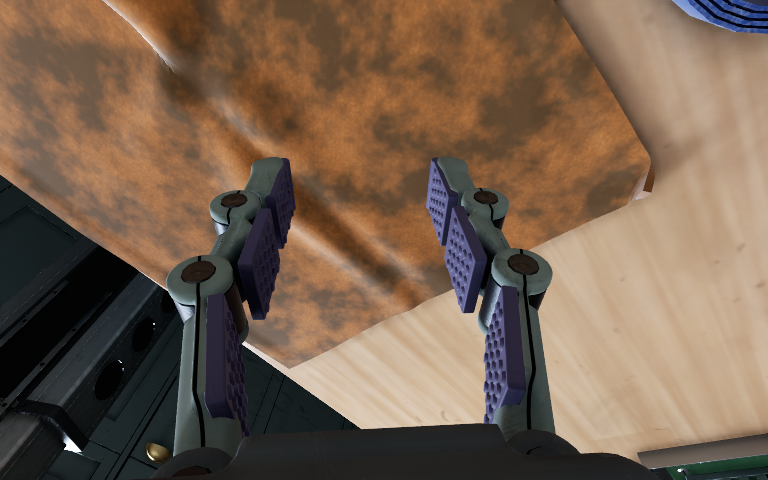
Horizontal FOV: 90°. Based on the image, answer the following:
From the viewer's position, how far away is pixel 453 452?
2.06 inches

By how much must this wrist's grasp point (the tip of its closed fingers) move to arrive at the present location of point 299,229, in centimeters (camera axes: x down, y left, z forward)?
(0.5, 5.2, 13.4)

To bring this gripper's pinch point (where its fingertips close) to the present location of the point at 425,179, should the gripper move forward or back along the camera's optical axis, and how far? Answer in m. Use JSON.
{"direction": "forward", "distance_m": 0.103}

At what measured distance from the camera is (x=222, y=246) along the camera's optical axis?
0.10 metres

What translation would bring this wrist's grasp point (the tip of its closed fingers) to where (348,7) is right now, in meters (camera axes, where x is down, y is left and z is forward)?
(-0.102, 0.010, 0.049)

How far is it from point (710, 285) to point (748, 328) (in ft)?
0.20

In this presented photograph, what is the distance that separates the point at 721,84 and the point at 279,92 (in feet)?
0.76

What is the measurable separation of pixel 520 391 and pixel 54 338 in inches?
28.85

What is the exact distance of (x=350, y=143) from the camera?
0.23m

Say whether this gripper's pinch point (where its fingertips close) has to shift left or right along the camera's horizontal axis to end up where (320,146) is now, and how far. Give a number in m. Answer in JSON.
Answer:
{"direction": "left", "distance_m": 0.031}

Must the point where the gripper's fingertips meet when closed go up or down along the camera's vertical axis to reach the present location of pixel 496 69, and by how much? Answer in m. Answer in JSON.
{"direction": "up", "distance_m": 0.075}

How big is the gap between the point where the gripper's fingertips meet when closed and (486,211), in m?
0.04

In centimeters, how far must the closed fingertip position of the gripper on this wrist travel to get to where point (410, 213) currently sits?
12.4

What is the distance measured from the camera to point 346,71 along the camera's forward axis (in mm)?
208

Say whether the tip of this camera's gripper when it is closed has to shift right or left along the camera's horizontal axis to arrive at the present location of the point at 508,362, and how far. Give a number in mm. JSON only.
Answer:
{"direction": "right", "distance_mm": 33}

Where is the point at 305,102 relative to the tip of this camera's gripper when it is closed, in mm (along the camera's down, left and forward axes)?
(-67, 37, 82)

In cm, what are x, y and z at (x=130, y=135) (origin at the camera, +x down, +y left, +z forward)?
(-6.7, 16.3, 24.8)

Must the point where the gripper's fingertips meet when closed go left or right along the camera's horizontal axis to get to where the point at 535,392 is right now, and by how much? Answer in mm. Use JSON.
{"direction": "right", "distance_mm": 38}

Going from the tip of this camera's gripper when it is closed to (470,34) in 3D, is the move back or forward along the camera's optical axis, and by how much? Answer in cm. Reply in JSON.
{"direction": "forward", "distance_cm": 5.0}

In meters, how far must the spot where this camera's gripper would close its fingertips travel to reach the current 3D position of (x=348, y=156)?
0.11
